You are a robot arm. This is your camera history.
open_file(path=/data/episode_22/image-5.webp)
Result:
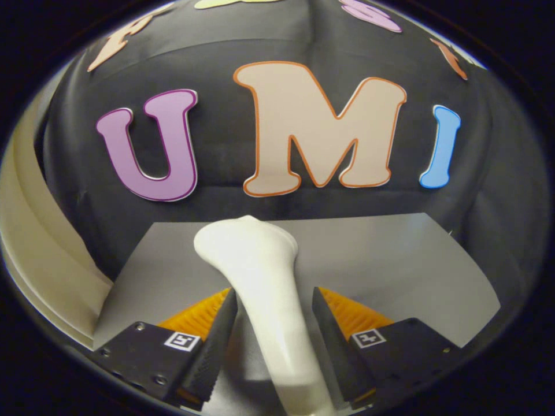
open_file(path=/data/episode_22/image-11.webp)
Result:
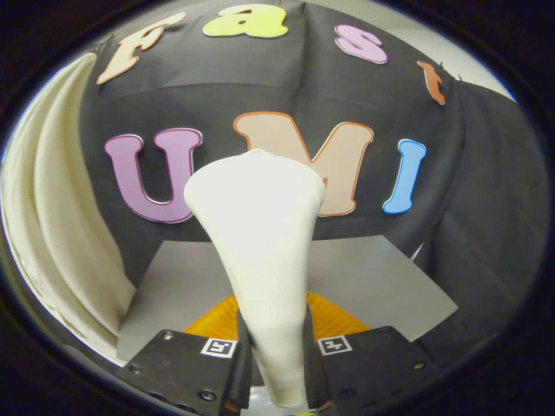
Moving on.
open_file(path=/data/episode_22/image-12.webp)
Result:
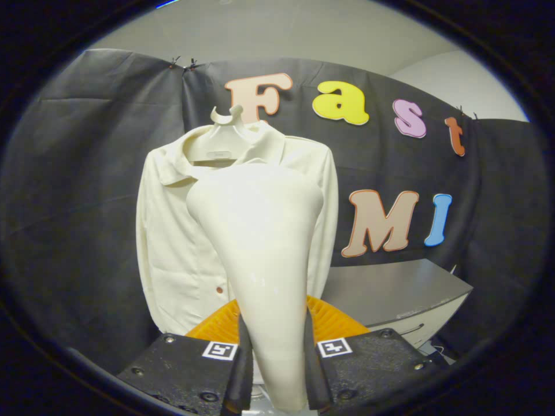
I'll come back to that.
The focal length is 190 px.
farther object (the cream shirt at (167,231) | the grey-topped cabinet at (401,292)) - The grey-topped cabinet
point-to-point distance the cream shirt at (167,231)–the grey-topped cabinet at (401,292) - 60.3 centimetres
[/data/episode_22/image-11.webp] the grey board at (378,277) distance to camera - 28.3 centimetres
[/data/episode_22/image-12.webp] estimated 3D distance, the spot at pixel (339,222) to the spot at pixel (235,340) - 67.9 centimetres
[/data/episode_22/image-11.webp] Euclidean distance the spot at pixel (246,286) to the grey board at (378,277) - 28.5 centimetres
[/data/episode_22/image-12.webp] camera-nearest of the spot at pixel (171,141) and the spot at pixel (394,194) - The spot at pixel (171,141)
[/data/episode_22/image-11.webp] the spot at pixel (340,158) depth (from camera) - 46.1 centimetres
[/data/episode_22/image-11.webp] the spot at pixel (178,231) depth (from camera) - 52.0 centimetres
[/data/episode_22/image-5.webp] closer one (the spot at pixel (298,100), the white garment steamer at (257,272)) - The white garment steamer at (257,272)
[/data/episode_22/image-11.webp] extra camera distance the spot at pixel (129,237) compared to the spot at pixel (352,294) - 25.5 centimetres
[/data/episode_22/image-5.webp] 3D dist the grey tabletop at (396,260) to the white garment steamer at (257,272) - 17.5 centimetres
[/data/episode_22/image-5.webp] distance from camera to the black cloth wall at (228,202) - 43.5 centimetres
